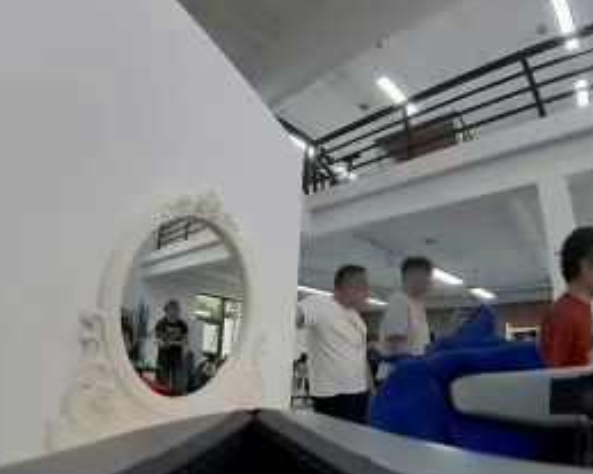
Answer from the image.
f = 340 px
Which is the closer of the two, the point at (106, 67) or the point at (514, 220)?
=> the point at (106, 67)
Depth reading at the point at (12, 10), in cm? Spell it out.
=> seventy-three centimetres
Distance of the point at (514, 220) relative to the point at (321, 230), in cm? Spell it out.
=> two hundred two centimetres
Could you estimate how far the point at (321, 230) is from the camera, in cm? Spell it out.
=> three hundred eighty-three centimetres
